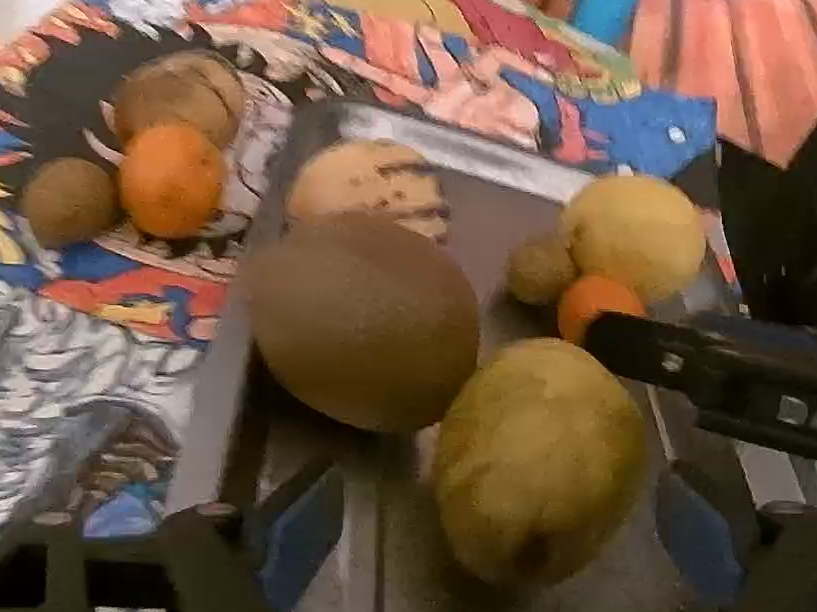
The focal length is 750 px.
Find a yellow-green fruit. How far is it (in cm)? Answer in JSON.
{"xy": [635, 229], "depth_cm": 27.9}
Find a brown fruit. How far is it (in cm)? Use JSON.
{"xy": [362, 315], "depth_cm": 18.4}
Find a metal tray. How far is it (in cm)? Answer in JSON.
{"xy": [390, 604], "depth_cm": 16.6}
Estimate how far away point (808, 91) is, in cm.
87.6
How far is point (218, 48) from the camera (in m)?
0.344
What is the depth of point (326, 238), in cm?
18.6
